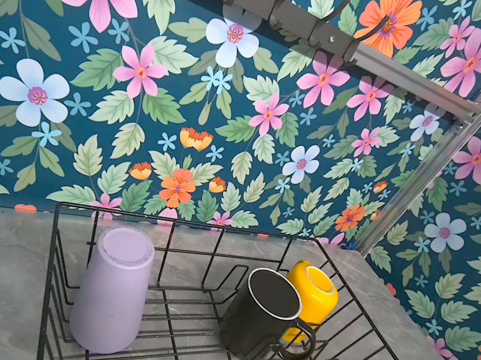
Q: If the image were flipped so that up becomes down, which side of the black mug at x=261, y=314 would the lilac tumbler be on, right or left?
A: left
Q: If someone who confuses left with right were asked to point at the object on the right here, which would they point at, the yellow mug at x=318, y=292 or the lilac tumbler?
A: the lilac tumbler
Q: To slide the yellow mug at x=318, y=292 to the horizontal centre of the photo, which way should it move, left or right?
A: left
